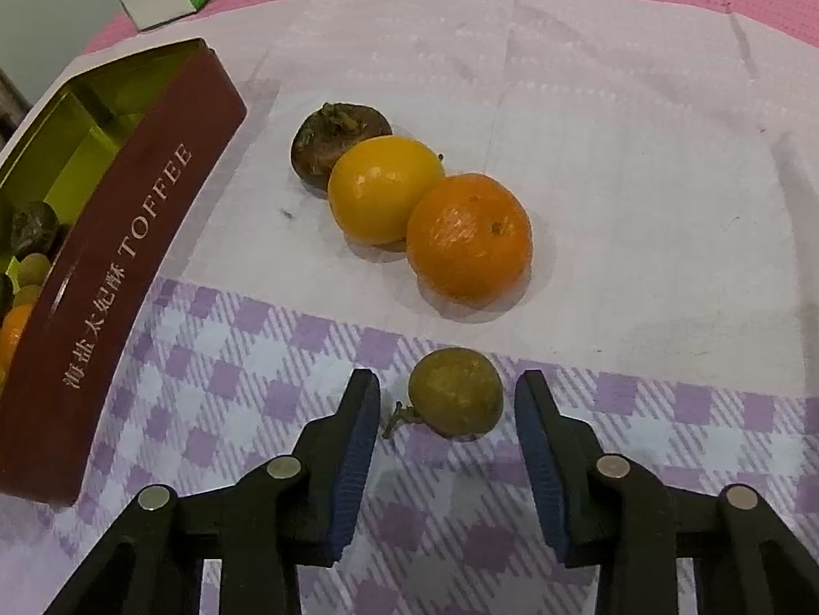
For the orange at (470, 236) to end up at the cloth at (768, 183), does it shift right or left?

right

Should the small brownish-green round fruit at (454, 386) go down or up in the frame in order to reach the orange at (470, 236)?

up

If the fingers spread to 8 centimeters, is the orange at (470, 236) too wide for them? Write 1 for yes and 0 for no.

0

